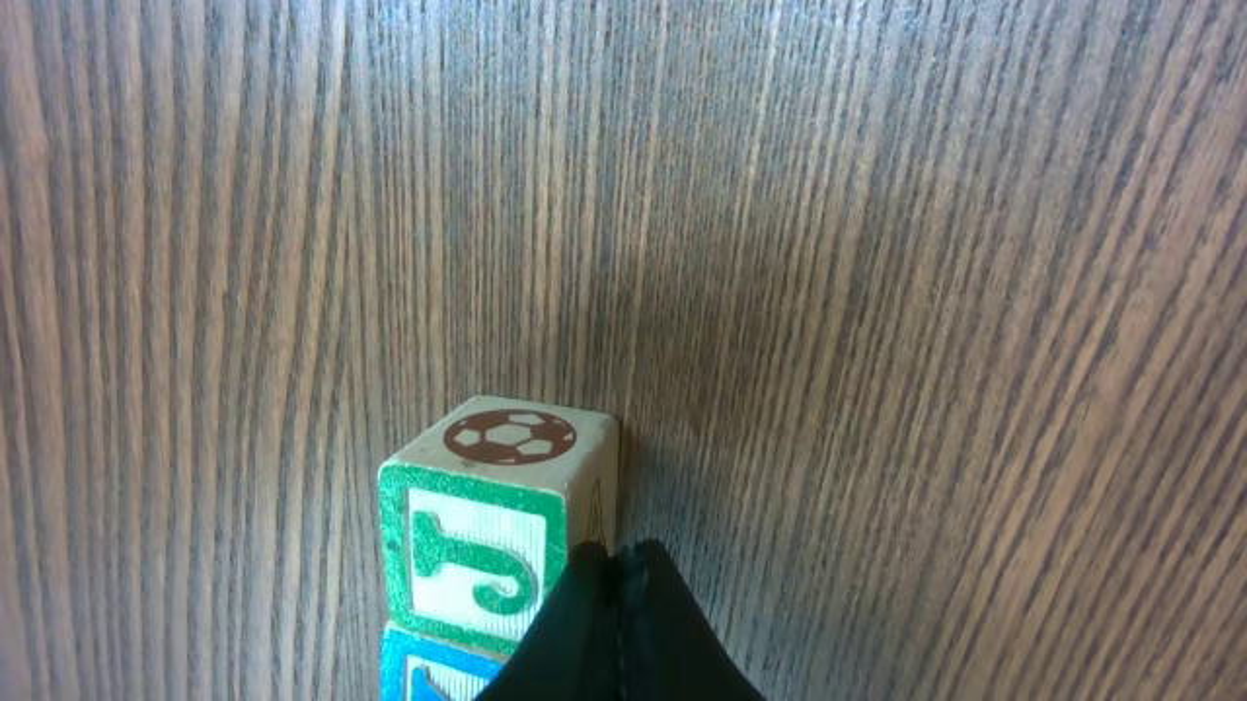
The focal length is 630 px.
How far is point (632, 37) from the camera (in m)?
0.10
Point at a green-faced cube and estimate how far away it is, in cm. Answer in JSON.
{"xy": [499, 483], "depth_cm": 8.8}
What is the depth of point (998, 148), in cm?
8.9
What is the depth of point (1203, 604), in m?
0.10
